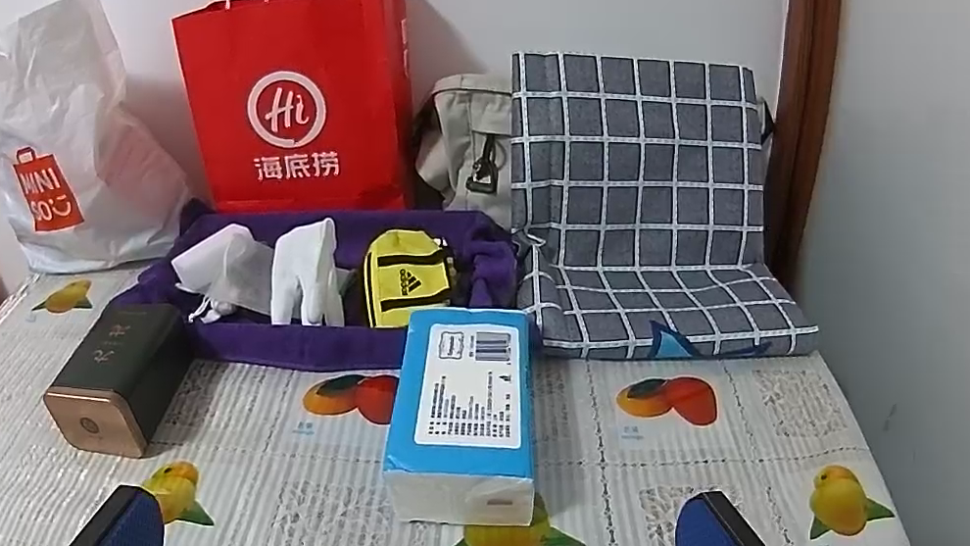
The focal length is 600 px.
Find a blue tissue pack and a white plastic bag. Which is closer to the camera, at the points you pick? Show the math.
Blue tissue pack: pixel (460, 437), depth: about 35.8 cm
White plastic bag: pixel (90, 189), depth: about 56.6 cm
Comparison: 35.8 < 56.6
Closer to the camera: blue tissue pack
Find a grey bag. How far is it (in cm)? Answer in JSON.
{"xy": [465, 136], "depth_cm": 61.6}
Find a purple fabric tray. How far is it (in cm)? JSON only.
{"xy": [242, 339], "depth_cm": 49.8}
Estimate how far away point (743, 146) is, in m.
0.54
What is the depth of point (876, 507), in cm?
33.3
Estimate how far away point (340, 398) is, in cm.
47.5
